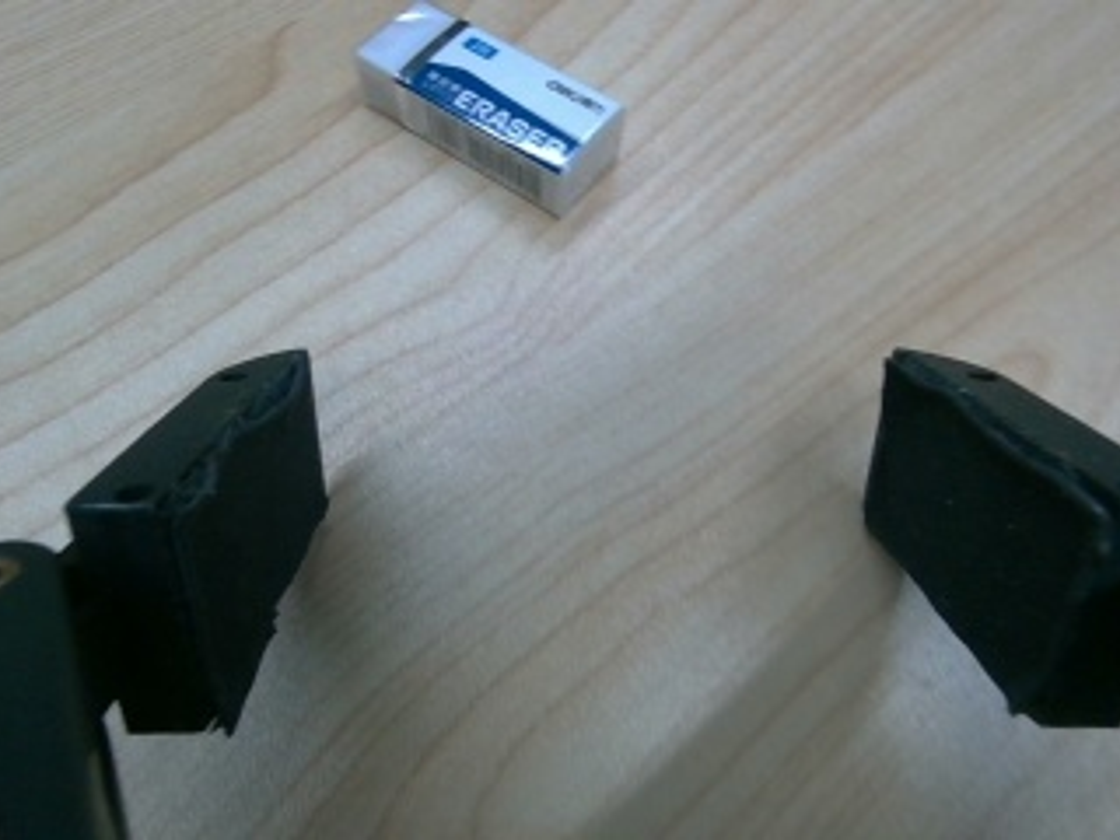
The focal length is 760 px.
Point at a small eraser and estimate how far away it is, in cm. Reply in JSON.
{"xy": [498, 106], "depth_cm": 11.6}
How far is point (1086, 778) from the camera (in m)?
0.089
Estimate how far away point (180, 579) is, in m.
0.063
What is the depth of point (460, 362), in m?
0.111
